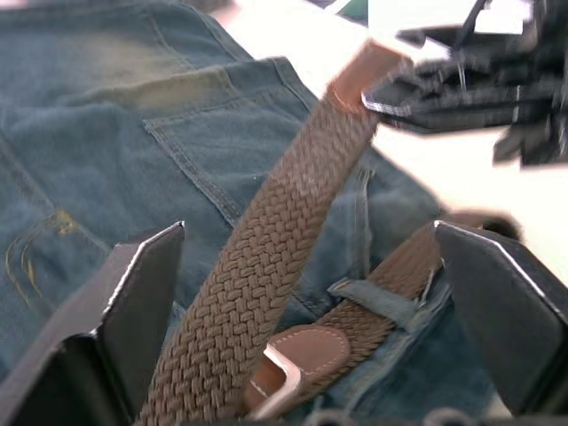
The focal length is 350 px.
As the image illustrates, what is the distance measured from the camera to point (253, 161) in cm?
25.3

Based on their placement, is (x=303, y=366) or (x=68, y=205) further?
(x=68, y=205)

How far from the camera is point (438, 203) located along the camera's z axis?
0.250m

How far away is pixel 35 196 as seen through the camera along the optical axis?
18.9 cm

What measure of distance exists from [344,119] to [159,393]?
0.408ft

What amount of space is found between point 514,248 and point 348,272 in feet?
0.409

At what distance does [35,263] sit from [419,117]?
0.188 meters

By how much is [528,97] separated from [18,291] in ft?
0.766

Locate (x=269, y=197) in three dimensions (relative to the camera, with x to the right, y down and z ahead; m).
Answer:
(-0.006, -0.006, 0.137)

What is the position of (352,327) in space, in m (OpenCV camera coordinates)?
(0.032, 0.055, 0.166)

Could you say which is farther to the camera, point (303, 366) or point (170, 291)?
point (303, 366)

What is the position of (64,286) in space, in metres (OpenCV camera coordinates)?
(-0.101, 0.034, 0.158)

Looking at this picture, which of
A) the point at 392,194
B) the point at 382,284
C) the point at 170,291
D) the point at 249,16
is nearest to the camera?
the point at 170,291

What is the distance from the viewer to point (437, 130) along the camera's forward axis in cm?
15.4

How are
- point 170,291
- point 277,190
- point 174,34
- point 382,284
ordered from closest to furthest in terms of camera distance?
point 170,291, point 277,190, point 382,284, point 174,34

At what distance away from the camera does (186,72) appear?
308 mm

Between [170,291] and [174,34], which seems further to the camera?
[174,34]

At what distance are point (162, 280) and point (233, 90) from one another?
0.838ft

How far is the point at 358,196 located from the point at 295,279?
0.420ft

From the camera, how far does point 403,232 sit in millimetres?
214

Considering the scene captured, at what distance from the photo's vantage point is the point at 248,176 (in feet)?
0.790

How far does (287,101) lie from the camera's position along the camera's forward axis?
1.033 ft

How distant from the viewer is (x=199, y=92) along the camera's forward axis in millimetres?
292
